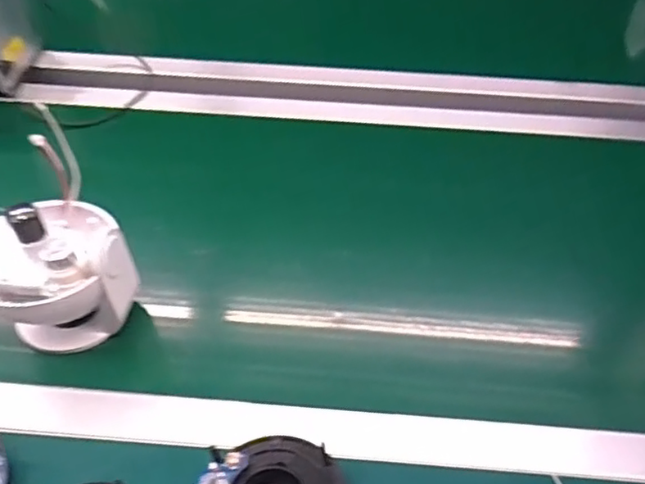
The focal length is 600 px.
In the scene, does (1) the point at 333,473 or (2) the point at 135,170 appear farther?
(2) the point at 135,170

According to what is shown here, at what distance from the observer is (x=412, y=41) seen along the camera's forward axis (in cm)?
156.6

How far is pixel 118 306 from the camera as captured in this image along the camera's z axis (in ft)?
1.637

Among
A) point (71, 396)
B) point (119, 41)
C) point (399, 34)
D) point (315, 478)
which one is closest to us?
point (315, 478)

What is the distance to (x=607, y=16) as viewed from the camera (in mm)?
1156

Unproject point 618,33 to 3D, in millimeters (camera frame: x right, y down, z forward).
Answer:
(544, -372, 1133)

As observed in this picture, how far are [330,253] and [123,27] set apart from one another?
2.187 ft

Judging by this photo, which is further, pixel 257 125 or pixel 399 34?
pixel 399 34

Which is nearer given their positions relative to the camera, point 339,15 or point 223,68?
point 223,68

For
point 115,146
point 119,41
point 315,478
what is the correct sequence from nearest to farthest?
point 315,478 → point 115,146 → point 119,41

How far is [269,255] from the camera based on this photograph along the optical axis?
50.53 inches

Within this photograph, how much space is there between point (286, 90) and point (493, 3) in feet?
2.338

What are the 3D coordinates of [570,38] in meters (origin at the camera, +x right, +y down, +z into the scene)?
(0.504, -0.399, 1.252)

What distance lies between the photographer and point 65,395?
50.1 centimetres

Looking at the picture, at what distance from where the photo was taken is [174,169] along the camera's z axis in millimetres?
1174

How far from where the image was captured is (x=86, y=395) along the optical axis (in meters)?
0.493

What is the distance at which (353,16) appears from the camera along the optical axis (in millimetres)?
1607

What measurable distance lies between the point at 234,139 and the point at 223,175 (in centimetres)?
7.8

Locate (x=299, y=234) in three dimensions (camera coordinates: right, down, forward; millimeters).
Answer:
(-43, -7, 1243)

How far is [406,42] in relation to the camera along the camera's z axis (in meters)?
1.577

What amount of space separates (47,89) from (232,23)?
949mm

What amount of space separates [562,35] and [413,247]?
529 millimetres

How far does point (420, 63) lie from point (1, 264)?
1288 millimetres
